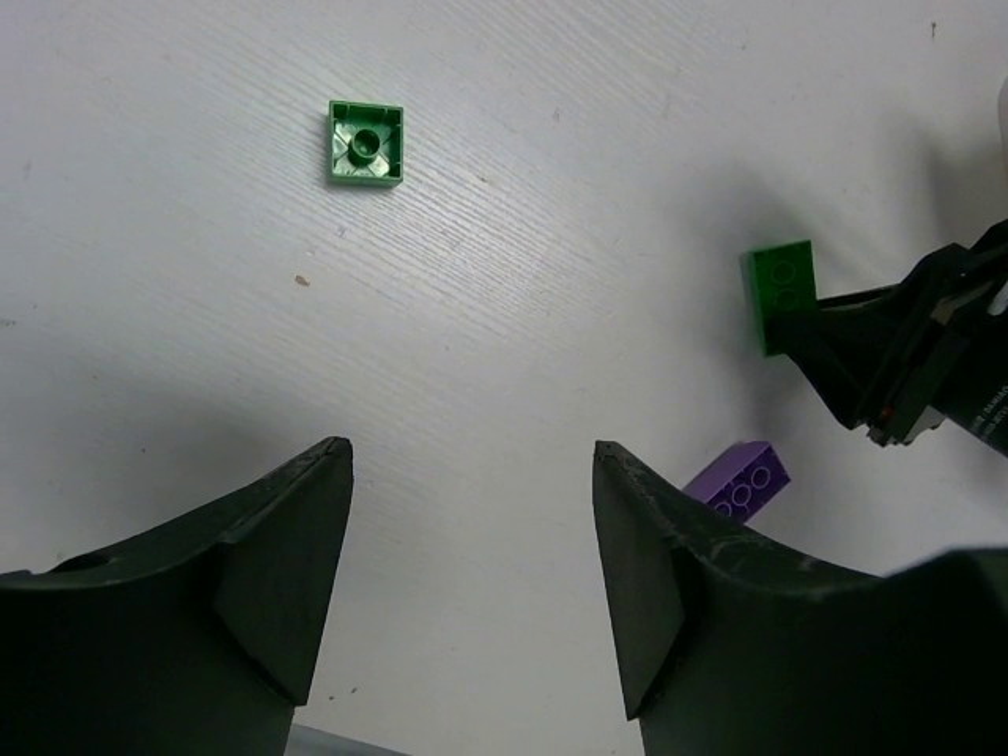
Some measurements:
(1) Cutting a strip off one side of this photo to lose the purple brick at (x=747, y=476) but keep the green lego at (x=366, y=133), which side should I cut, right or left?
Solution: Right.
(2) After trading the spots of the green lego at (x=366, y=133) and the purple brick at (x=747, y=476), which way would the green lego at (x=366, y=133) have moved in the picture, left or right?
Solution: Right.
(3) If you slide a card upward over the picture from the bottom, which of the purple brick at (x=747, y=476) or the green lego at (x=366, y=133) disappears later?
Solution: The green lego.
